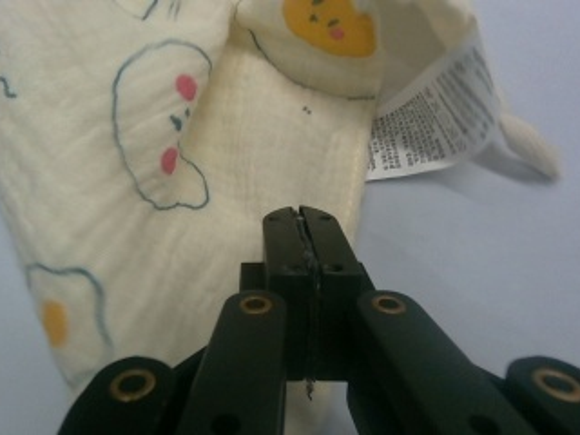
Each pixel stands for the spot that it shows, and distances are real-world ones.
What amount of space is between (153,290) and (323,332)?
59 millimetres

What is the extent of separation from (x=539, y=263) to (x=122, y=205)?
5.63 inches

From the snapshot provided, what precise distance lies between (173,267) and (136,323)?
22 millimetres

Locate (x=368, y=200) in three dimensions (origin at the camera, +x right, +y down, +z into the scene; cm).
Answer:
(2.5, -0.6, 13.0)

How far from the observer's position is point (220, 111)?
162mm

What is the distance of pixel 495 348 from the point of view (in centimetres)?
12.5

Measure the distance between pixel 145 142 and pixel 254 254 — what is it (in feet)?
0.203

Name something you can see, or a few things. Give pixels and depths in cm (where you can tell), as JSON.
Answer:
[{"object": "white care label", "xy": [430, 116]}, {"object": "cloth", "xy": [106, 136], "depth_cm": 14.4}]

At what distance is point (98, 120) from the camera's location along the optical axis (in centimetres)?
14.7

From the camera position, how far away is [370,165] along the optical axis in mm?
139

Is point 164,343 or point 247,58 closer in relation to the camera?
point 164,343

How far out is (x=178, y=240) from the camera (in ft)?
0.424

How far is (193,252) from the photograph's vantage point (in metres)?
0.126

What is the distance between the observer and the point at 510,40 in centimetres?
17.7

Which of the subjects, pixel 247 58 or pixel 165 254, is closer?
pixel 165 254

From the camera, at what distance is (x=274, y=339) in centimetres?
6.3

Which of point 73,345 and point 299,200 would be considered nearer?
point 73,345

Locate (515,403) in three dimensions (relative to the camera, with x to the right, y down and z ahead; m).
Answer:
(0.032, 0.026, 0.058)
